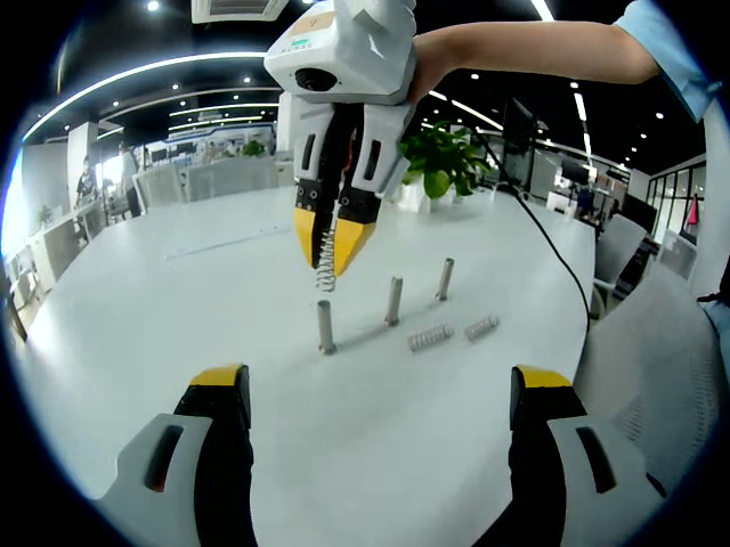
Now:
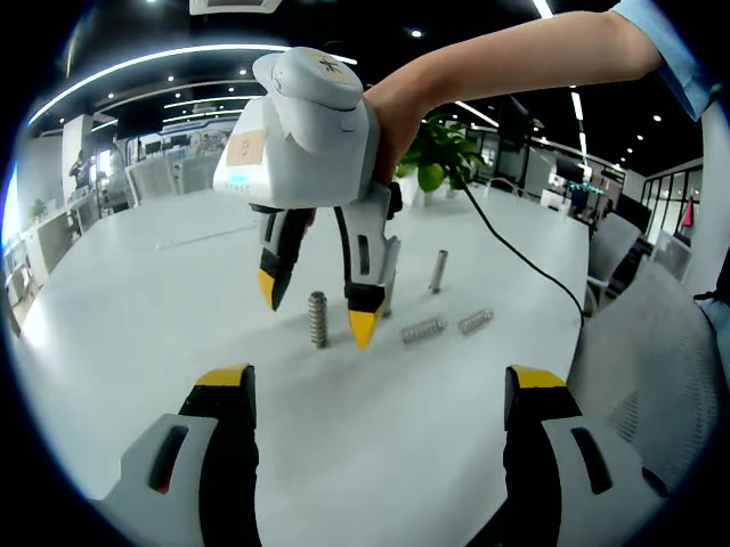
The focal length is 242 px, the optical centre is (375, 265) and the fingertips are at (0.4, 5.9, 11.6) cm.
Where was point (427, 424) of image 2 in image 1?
[432, 429]
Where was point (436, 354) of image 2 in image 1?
[442, 361]
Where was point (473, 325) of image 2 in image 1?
[480, 332]
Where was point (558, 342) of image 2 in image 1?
[563, 347]
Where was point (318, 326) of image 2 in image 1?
[324, 333]
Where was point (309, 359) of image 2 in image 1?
[314, 365]
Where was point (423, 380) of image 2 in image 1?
[430, 386]
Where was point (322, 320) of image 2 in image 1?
[328, 328]
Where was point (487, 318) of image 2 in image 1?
[493, 325]
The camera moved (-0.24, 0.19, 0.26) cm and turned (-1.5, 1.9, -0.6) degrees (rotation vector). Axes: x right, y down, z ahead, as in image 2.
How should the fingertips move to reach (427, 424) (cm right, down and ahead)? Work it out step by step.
Match in image 1: (432, 429)
Lens distortion: too large to triangulate
Depth by eye ≈ 15.2 cm
Right of the camera ≈ 4.0 cm
Down from the camera ≈ 12.1 cm
From the fingertips = (right, down, depth) - fingertips = (4.0, 12.1, 15.2) - (0.4, 5.9, 11.6) = (3.6, 6.2, 3.6) cm
Is that point where the fingertips would close? no
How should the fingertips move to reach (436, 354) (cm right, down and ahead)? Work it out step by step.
Match in image 1: (442, 361)
Lens distortion: small
Without the rotation = (442, 361) rotated by (1.5, -1.9, 0.6) degrees = (432, 354)
Parallax in x = 432 - 436 = -4 px, too small to triangulate
Depth by eye ≈ 21.9 cm
Right of the camera ≈ 6.0 cm
Down from the camera ≈ 8.7 cm
From the fingertips = (right, down, depth) - fingertips = (6.0, 8.7, 21.9) - (0.4, 5.9, 11.6) = (5.6, 2.8, 10.3) cm
Is that point where the fingertips would close? no
